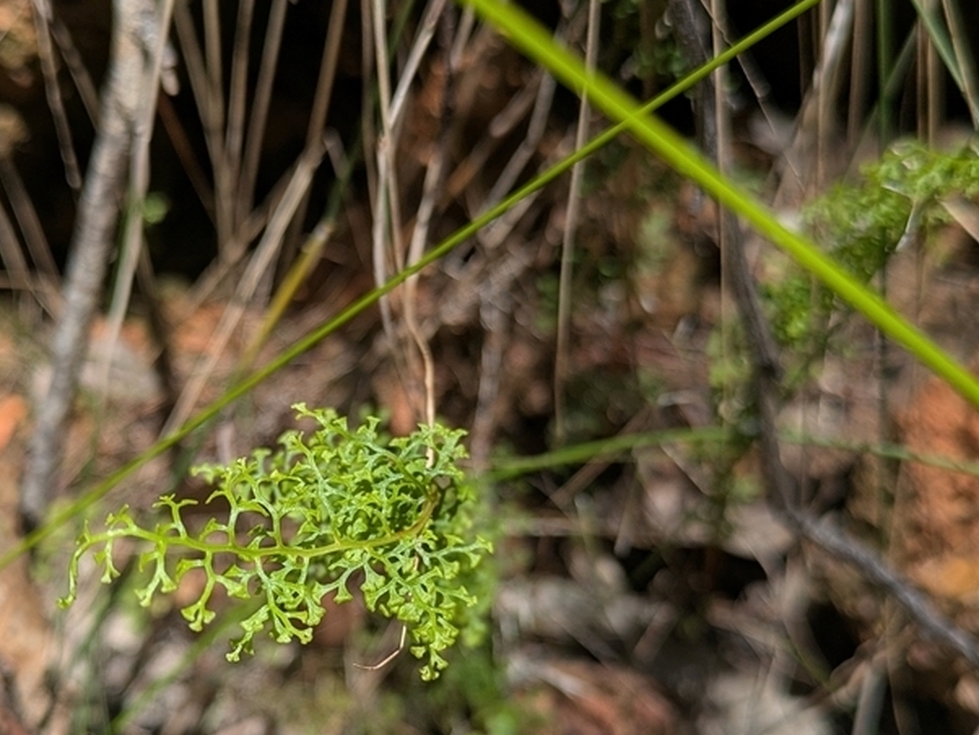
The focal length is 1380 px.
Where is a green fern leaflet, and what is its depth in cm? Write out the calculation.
Position in the image: (319, 535)
Edge pixels: (75, 552), (475, 526)
Apparent span = sqrt((475 - 75)**2 + (552 - 526)**2) = 401 px
Real span ~ 6.4 cm
Depth = focal length * real span / apparent span = 1380 * 6.4 / 401 = 22.0 cm
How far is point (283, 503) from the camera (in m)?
0.216
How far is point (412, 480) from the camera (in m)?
0.226
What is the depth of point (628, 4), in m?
0.308
